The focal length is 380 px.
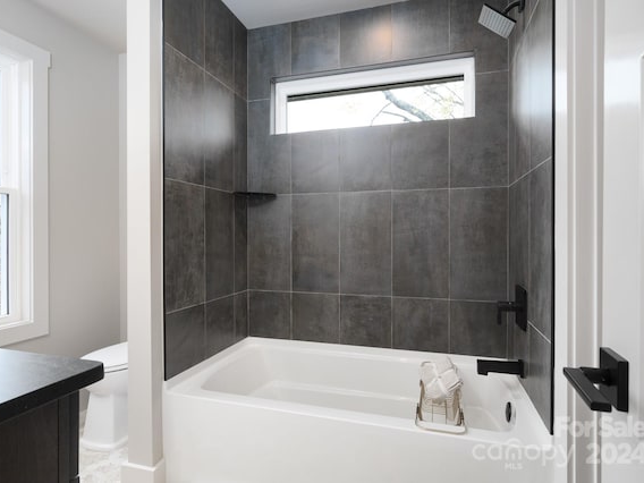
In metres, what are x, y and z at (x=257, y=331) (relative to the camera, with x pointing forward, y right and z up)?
(2.60, -0.44, -0.62)

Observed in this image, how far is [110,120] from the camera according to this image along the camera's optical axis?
2.86 metres

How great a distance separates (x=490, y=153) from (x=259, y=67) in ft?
5.23

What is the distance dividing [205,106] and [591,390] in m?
2.09

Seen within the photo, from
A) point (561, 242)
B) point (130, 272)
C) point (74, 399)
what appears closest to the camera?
point (74, 399)

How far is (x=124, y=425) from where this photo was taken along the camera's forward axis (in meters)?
2.22

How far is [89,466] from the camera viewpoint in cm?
198

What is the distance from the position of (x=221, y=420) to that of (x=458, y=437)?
995 mm

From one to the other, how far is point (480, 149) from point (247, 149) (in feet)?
4.83

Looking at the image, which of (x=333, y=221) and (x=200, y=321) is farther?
(x=333, y=221)

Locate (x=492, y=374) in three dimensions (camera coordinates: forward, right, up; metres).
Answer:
(1.99, 0.88, -0.69)

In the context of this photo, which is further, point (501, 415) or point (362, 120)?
point (362, 120)

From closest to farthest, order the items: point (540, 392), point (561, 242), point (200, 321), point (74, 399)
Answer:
point (74, 399) → point (561, 242) → point (540, 392) → point (200, 321)

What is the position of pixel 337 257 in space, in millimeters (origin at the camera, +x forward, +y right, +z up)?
(2432, 95, -105)

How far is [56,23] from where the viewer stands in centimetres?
246

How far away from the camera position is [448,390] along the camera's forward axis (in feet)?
5.33

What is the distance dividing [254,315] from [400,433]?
1380mm

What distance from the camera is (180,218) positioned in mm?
1896

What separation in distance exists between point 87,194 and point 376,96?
216 cm

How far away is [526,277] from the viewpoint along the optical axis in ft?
5.42

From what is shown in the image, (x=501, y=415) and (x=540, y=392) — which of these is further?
(x=501, y=415)

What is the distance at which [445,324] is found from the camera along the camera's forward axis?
225 centimetres

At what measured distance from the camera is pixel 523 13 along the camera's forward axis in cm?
170
